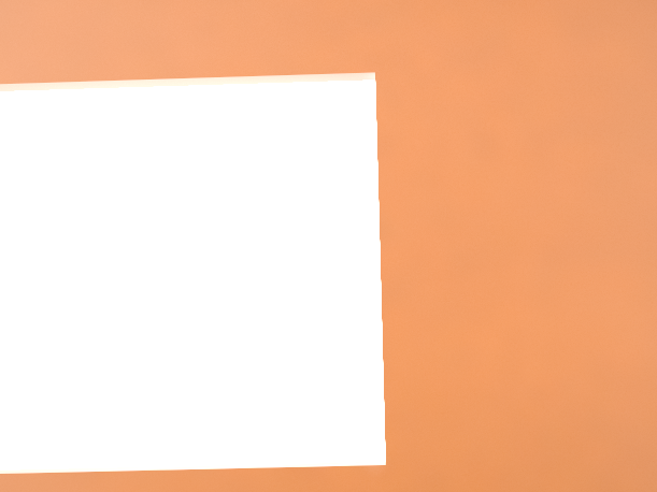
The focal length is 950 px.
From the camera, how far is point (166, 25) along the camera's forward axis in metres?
3.40

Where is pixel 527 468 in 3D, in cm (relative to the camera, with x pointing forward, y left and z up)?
(319, -67, -75)

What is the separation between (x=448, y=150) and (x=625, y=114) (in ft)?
2.05

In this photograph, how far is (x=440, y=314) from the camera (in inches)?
128

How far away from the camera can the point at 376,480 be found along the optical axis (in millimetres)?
3210

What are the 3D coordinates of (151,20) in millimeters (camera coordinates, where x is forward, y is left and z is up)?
(3408, 625, 796)

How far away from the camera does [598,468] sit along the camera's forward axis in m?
3.17

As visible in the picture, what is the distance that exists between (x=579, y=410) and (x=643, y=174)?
2.76 ft

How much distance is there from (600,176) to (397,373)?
38.4 inches

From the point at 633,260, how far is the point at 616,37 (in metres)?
0.78

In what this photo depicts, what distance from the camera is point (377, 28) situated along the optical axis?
3359mm

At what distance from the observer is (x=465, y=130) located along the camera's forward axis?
10.8ft

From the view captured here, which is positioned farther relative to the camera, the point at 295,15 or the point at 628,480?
the point at 295,15

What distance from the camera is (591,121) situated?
3.29 m

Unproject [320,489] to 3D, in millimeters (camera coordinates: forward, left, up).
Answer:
(3218, 25, -825)

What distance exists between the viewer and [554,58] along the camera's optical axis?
3.31 m

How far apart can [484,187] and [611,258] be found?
1.63 feet

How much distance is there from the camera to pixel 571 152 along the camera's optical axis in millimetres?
3280

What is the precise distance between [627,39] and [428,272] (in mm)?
1072
